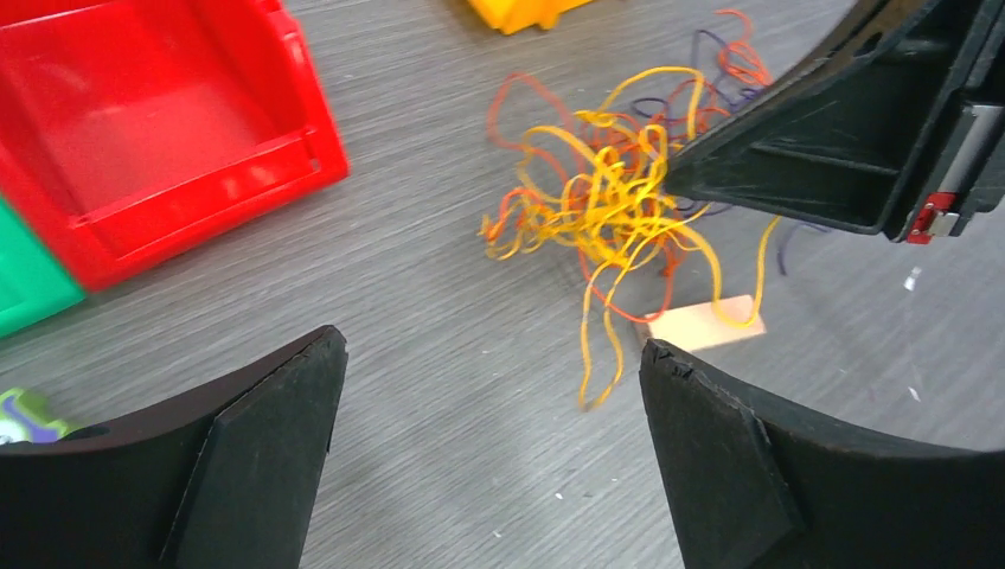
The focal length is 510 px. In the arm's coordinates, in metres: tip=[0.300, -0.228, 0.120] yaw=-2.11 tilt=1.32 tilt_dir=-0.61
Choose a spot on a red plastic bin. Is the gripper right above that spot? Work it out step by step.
Red plastic bin: pixel (168, 135)
Where the gripper would land: (441, 417)
Gap right in the picture: about -0.149 m
Gap up in the picture: about 0.136 m
Picture right, in the arm's axes = (cos(yaw), sin(yaw)) = (cos(-2.11), sin(-2.11)) = (-0.513, -0.858)
Picture up, in the arm's axes = (-sin(yaw), cos(yaw)) = (0.858, -0.513)
Move = gap right * picture right + gap up * picture up = -0.149 * (-0.513, -0.858) + 0.136 * (0.858, -0.513) = (0.193, 0.058) m
Goal = tip + move = (0.300, -0.228) + (0.193, 0.058) = (0.493, -0.170) m
Distance to move = sqrt(0.193^2 + 0.058^2) = 0.202 m
Lined up (within 0.02 m)? 0.202 >= 0.02, so no
